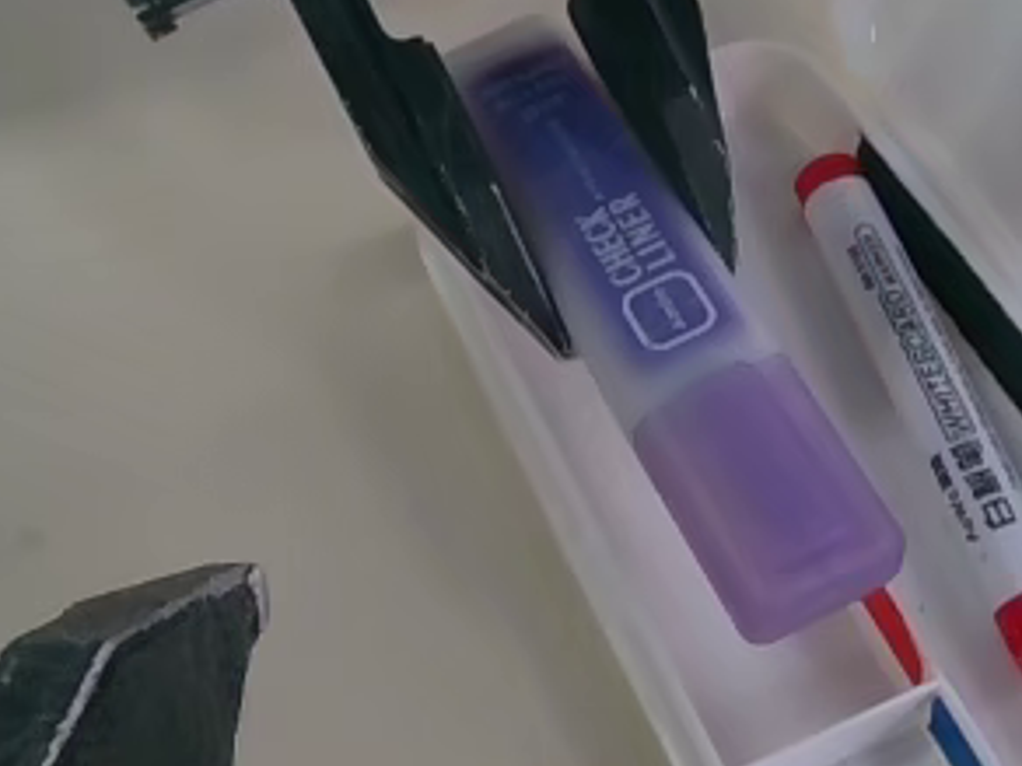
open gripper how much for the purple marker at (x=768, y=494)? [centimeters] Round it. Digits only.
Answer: 2
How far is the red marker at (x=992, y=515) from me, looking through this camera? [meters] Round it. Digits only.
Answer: 0.23
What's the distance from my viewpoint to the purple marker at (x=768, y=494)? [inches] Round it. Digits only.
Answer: 7
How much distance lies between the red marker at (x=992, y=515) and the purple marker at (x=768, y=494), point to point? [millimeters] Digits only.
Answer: 59
